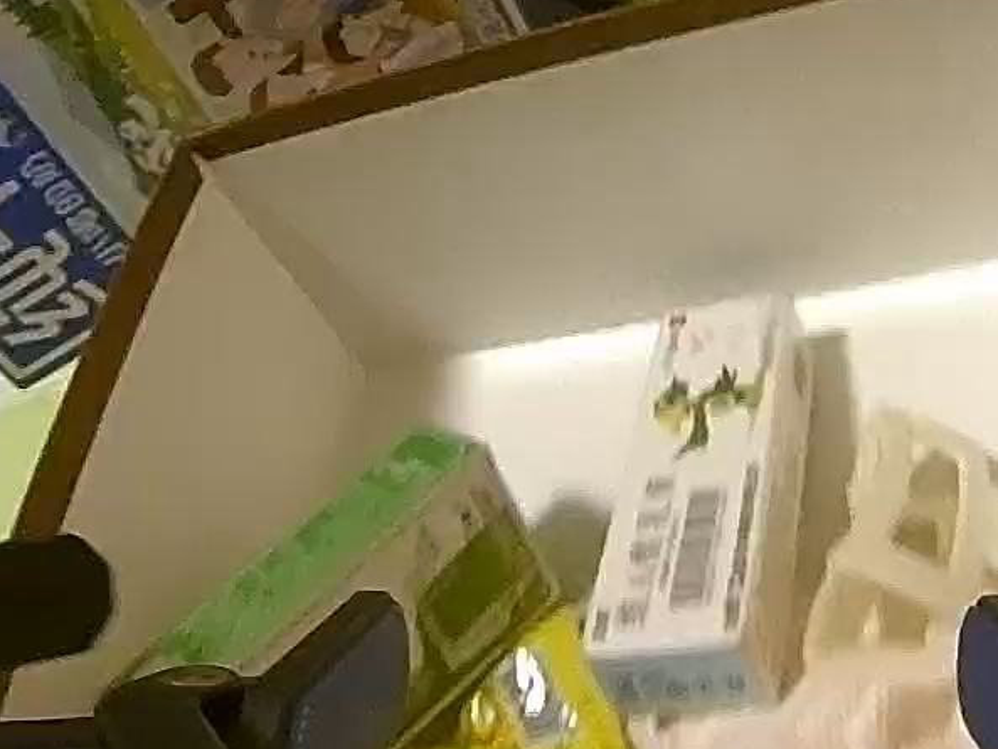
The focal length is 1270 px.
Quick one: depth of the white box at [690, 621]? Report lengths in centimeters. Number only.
27.1
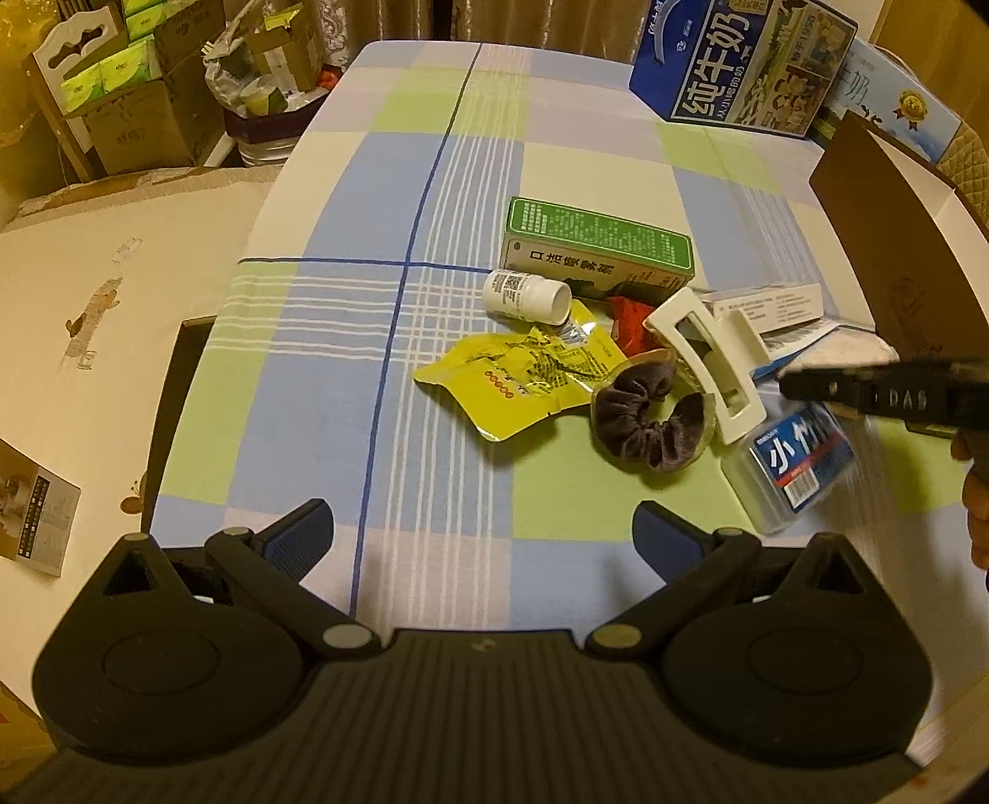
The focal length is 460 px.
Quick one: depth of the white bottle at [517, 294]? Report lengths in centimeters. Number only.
25.7
